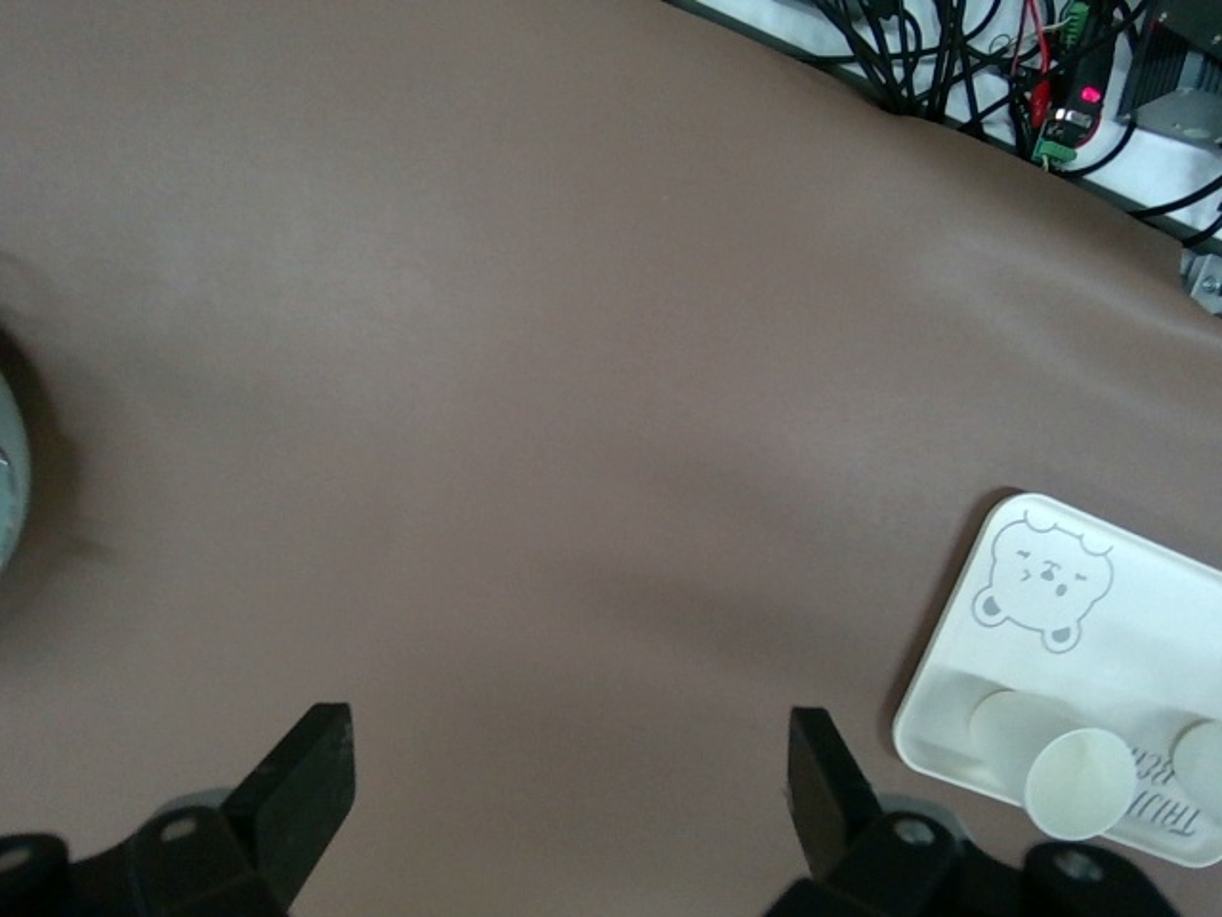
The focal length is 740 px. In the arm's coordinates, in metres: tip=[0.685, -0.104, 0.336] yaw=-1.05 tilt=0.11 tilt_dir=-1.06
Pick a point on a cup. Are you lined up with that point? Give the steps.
Cup: at (1072, 772)
Where the gripper would land: (545, 515)
Error right in the image ≈ 0.325 m
Error up in the image ≈ -0.165 m
Image right, in the arm's axes = (cos(yaw), sin(yaw)) = (cos(-1.05), sin(-1.05)) = (0.498, -0.867)
Image up, in the arm's axes = (-sin(yaw), cos(yaw)) = (0.867, 0.498)
Move = error right × image right + error up × image up = 0.325 × (0.498, -0.867) + (-0.165) × (0.867, 0.498) = (0.019, -0.364) m
Target = tip + move = (0.685, -0.104) + (0.019, -0.364) = (0.704, -0.468) m
Distance to move = √(0.019² + (-0.364)²) = 0.364 m
Lined up (within 0.02 m)? 0.364 ≥ 0.02, so no
